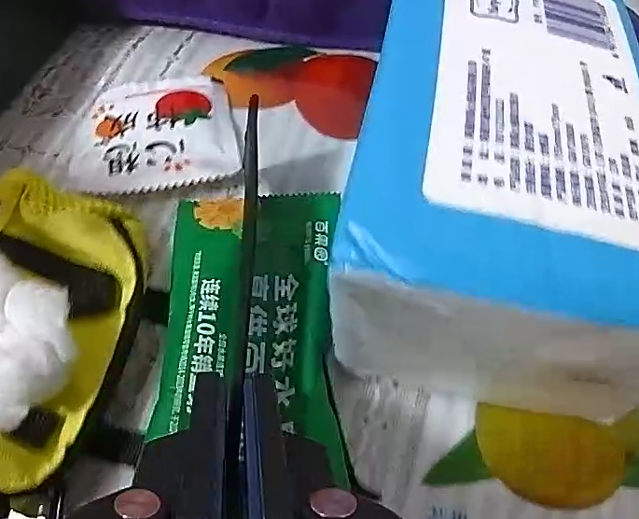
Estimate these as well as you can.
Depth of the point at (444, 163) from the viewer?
12.9 cm
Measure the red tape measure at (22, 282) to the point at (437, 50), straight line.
not in frame
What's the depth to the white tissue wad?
13.1 cm
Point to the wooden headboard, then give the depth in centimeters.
can't see any wooden headboard
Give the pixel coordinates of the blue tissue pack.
(521, 169)
